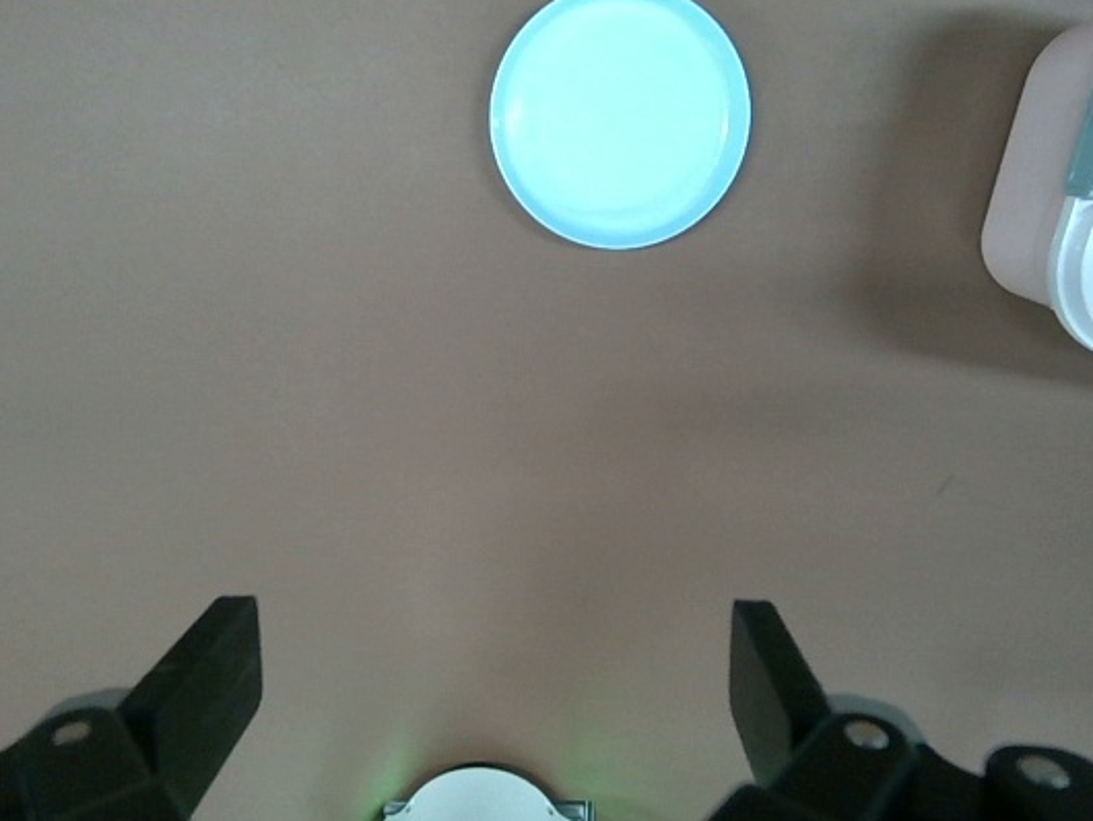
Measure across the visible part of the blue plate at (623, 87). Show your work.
Actual size ≈ 18.5 cm
Opposite edges: (491, 115), (749, 115)
Size in the image = 749 - 491 = 258 px
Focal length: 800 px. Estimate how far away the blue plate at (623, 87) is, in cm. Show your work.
Depth = focal length × actual size / size in the image = 800 × 18.5 / 258 = 57.4 cm
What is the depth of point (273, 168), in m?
0.598
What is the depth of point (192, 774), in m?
0.124
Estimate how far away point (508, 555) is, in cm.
66.3
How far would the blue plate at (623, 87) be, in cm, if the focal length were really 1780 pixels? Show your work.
Depth = focal length × actual size / size in the image = 1780 × 18.5 / 258 = 127.6 cm
